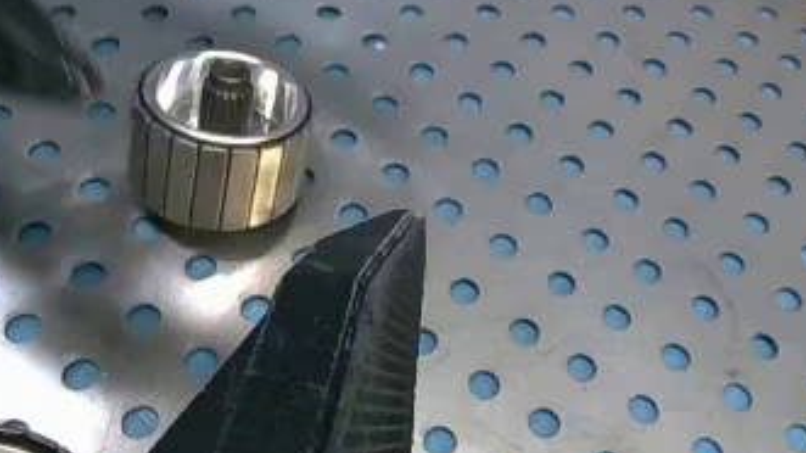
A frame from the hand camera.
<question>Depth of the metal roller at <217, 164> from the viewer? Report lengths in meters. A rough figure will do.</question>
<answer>~0.19m</answer>
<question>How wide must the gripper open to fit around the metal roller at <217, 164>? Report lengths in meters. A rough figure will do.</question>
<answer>~0.03m</answer>
